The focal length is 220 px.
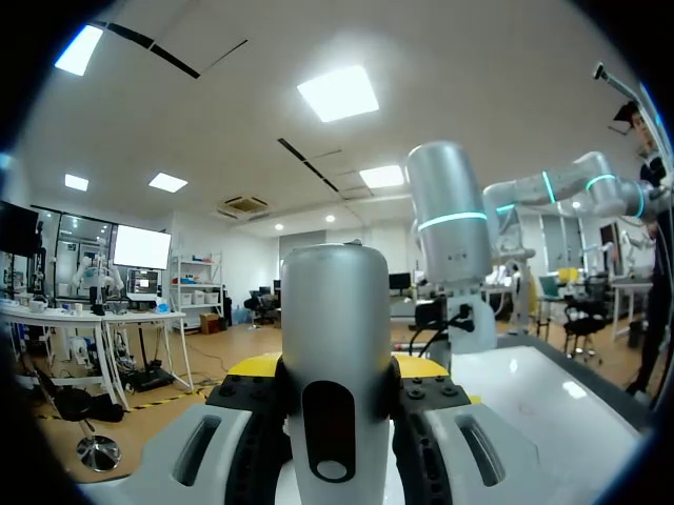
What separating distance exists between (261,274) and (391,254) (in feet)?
11.40

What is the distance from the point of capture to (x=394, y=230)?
526.2 cm

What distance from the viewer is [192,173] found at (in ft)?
8.58

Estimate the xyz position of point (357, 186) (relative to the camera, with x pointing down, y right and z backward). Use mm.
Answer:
(-1269, 262, -3693)

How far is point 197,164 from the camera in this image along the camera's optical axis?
2.45m

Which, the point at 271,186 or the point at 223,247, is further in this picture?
the point at 223,247

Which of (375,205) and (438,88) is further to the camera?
(375,205)

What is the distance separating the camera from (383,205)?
4337 mm

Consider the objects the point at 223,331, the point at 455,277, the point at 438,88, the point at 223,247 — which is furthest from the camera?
the point at 223,247

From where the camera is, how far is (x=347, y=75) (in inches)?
52.38

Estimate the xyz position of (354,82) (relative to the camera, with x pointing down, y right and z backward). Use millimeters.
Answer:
(-1477, 100, -1415)

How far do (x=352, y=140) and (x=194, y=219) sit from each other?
155.85 inches

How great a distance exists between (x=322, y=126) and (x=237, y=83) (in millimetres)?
1061

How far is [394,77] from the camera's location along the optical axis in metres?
1.40

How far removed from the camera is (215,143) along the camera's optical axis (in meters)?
2.11

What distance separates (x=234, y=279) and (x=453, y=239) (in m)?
5.63

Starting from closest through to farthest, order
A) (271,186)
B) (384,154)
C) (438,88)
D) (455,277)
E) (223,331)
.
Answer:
(455,277), (438,88), (384,154), (271,186), (223,331)

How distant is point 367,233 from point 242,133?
3.89 meters

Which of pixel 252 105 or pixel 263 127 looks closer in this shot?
pixel 252 105

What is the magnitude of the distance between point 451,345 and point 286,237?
19.658 feet

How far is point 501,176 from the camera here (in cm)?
286.8

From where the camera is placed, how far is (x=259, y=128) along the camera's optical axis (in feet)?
6.62

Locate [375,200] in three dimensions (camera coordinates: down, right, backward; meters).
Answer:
(-1.131, 0.624, -4.073)
